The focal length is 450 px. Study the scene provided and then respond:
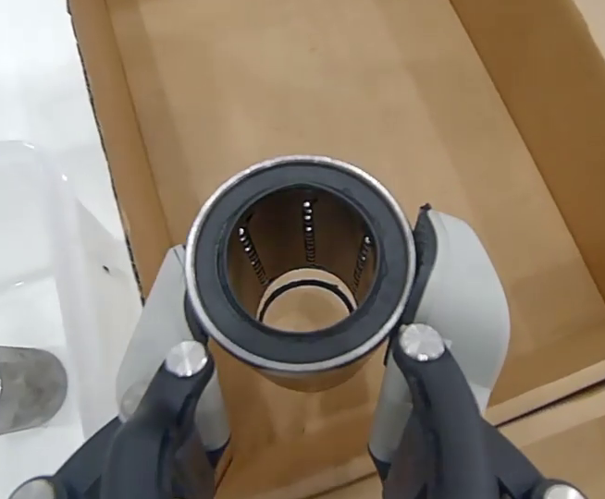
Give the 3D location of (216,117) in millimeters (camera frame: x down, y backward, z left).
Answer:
(-73, -245, 49)

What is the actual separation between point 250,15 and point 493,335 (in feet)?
0.796

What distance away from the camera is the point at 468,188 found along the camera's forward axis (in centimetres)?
23.2

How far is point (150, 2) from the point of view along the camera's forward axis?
0.870ft

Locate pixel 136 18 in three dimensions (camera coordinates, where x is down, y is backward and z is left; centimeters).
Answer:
(-13.8, -26.2, 10.1)

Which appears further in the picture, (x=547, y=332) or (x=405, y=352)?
(x=547, y=332)

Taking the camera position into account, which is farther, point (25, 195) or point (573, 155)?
point (573, 155)

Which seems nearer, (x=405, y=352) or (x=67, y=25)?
(x=405, y=352)

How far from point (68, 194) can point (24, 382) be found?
92 mm

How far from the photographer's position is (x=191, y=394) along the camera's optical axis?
0.084 m

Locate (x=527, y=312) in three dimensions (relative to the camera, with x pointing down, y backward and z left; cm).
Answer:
(3.2, -21.5, -11.2)

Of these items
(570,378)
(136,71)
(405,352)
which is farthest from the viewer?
(136,71)

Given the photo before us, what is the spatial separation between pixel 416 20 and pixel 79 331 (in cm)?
24.7

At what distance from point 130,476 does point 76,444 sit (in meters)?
0.173

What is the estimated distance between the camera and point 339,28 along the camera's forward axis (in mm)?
259

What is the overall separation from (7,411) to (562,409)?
0.673ft

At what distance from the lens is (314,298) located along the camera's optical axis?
218 mm

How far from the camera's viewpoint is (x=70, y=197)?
139mm

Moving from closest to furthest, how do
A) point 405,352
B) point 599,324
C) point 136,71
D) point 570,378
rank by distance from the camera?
1. point 405,352
2. point 570,378
3. point 599,324
4. point 136,71

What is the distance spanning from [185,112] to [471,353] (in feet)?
0.681

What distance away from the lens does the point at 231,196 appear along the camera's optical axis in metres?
0.112

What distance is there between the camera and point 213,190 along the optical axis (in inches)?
9.21

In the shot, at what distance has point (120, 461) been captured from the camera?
7.0cm
